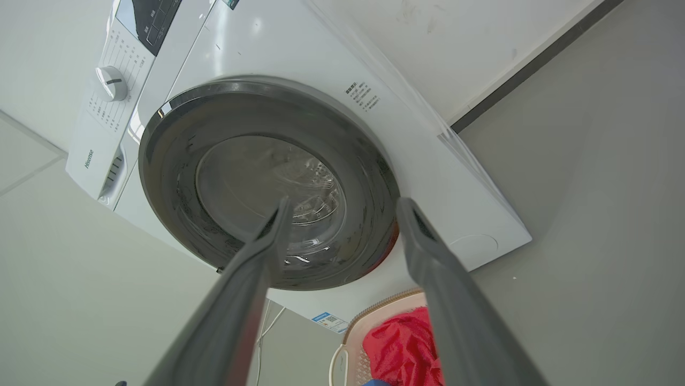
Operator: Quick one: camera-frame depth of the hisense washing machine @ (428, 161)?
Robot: About 0.446 metres.
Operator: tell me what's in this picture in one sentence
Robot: a tilted view of a white front-loading washing machine with its round door shut, a light basket holding red fabric next to it, and two grey gripper fingers in front.
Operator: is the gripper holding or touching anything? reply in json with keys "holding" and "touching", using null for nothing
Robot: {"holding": null, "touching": null}
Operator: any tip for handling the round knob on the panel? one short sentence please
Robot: grip it lightly by its sides and twist it rather than pulling.
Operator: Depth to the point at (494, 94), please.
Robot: About 0.924 metres.
